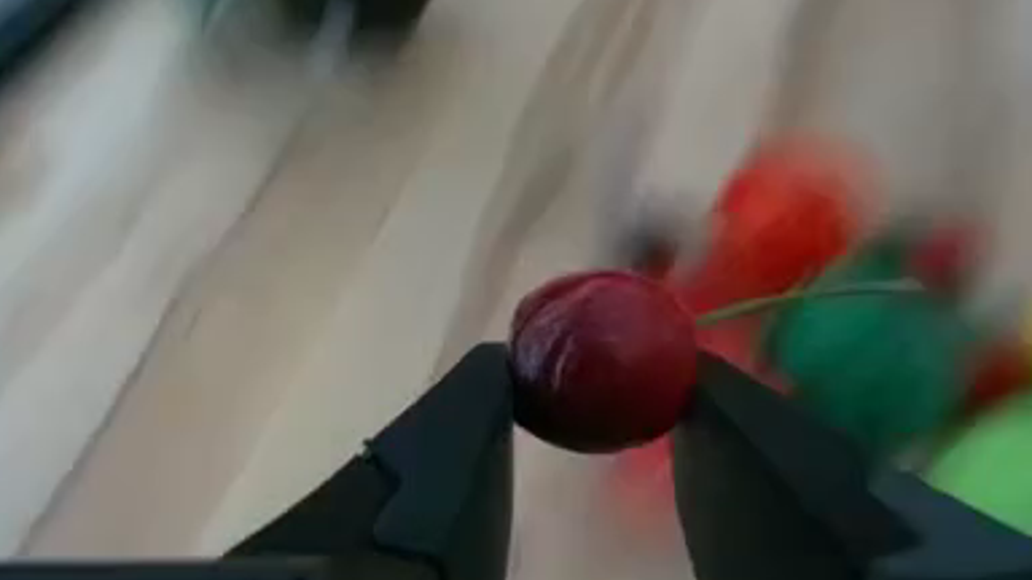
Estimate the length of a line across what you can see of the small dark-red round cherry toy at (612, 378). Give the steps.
Real size ≈ 2.1 cm
Endpoints: (572, 274), (639, 447)
Size in the image = √((639 − 572)² + (447 − 274)²) = 186 px
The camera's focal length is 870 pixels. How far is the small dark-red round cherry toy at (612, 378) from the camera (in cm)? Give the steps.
Distance from the camera = focal length × real size ÷ size in the image = 870 × 2.1 ÷ 186 = 9.8 cm
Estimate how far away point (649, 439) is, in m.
0.098
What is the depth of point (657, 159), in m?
0.374
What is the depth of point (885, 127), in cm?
39.3
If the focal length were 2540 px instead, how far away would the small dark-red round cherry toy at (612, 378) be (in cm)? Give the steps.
Distance from the camera = focal length × real size ÷ size in the image = 2540 × 2.1 ÷ 186 = 28.7 cm
